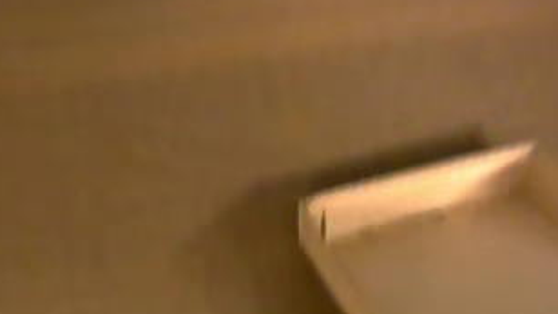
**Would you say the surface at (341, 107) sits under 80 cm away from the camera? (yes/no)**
Yes.

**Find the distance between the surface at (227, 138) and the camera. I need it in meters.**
The surface at (227, 138) has a depth from the camera of 0.487 m.

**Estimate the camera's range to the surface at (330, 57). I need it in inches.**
Looking through the camera, the surface at (330, 57) is about 20.8 in away.

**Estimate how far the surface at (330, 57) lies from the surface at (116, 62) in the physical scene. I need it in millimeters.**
The real-world distance between the surface at (116, 62) and the surface at (330, 57) is approximately 182 mm.

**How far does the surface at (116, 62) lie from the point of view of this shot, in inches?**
The estimated depth of the surface at (116, 62) from the camera is 18.9 in.

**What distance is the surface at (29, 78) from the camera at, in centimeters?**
The distance between the lens and the surface at (29, 78) is 45.9 cm.

